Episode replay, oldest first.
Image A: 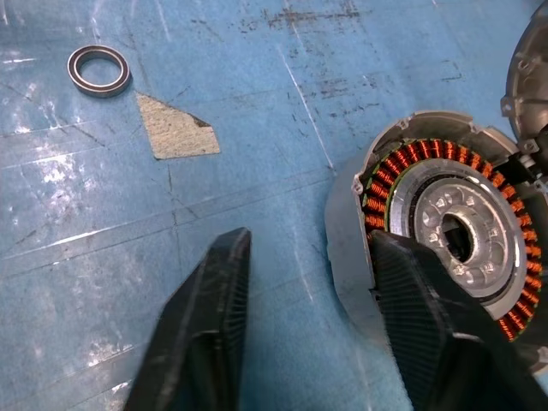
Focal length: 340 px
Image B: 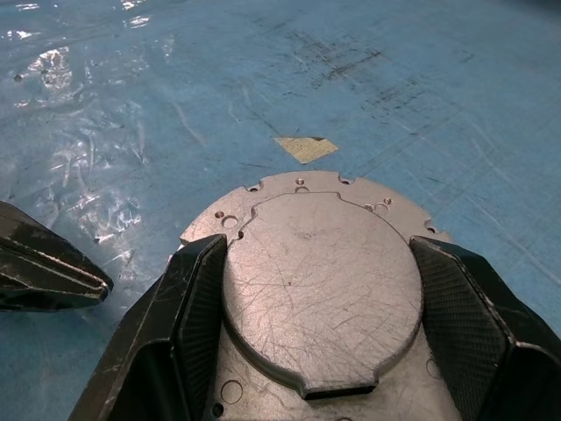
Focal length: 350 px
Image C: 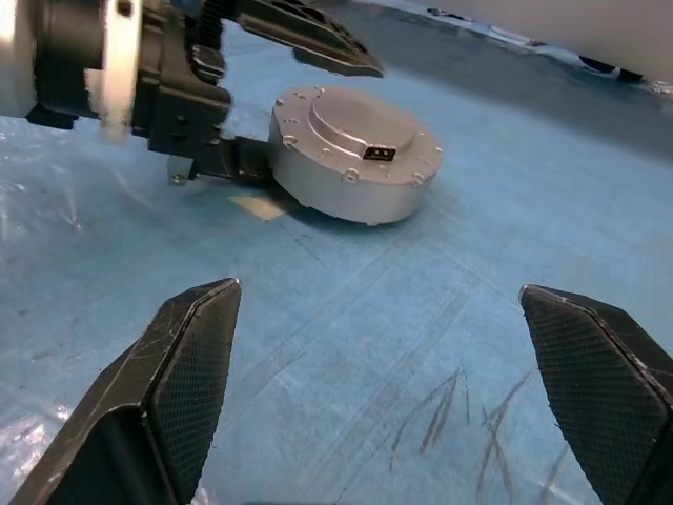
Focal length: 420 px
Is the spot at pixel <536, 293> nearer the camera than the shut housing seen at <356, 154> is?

Yes.

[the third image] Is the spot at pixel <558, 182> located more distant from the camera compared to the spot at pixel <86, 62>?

Yes.

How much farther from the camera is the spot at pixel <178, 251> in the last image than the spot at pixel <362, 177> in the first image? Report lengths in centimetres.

8.3 centimeters.

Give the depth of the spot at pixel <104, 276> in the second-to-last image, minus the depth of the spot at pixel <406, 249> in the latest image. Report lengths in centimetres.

-10.8 centimeters.

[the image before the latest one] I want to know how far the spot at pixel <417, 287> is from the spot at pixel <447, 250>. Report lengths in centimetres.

1.3 centimeters.

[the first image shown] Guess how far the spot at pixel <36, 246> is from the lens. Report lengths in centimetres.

10.2 centimeters.

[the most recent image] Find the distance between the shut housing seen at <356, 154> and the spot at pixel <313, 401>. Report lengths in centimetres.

12.0 centimeters.

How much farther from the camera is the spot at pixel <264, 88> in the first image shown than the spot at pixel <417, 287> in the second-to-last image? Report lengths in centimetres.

5.7 centimeters.

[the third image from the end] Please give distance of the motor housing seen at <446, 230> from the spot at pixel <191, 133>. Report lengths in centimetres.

9.9 centimeters.

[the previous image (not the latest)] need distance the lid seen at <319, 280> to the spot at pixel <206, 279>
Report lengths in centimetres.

2.9 centimeters.

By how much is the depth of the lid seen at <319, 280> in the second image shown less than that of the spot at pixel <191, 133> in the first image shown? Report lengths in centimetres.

3.9 centimeters.

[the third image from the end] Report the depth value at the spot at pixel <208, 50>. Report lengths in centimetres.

14.6 centimeters.

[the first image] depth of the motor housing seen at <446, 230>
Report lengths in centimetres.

11.3 centimeters.

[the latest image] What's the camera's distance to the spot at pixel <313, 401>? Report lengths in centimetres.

14.3 centimeters.

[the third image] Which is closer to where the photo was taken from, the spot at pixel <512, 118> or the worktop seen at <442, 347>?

The worktop seen at <442, 347>.

